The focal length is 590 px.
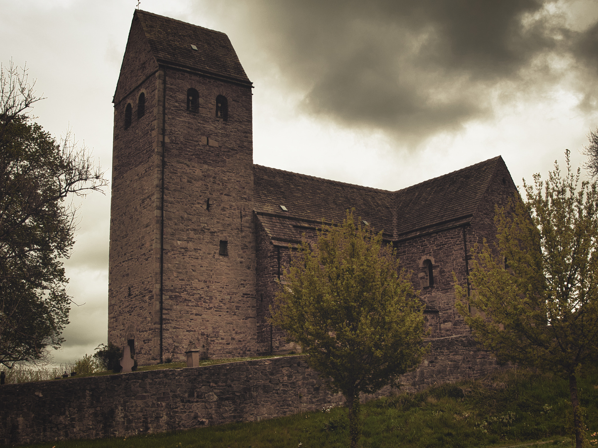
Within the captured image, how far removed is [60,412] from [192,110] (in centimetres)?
1526

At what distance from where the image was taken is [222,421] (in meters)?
18.5

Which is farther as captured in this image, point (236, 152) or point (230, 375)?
point (236, 152)

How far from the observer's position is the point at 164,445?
16.8 meters

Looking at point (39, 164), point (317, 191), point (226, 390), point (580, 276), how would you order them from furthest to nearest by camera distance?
1. point (317, 191)
2. point (39, 164)
3. point (226, 390)
4. point (580, 276)

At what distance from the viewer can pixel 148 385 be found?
1805cm

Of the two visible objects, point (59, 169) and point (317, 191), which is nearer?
point (59, 169)

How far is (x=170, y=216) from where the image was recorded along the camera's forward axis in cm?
2625

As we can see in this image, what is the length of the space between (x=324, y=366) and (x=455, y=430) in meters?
4.38

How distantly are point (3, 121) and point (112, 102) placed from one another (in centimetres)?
986

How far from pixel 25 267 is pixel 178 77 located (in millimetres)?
10936

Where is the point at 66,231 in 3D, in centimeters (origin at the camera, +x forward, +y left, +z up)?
(2078, 807, -27)

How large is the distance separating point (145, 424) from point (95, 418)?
1529 millimetres

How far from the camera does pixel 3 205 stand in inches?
845

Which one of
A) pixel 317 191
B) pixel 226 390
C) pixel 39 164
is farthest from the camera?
pixel 317 191

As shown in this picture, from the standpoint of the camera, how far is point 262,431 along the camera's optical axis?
1791cm

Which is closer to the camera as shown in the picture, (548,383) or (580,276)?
(580,276)

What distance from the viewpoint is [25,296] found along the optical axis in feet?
82.5

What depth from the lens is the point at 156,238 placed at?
25632 millimetres

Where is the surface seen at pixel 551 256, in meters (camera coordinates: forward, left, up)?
(16.02, -6.86, -0.88)

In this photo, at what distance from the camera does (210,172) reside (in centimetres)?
2792

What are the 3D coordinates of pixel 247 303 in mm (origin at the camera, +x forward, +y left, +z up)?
(27267, 2369, -3629)

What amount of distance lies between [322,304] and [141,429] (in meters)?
6.60
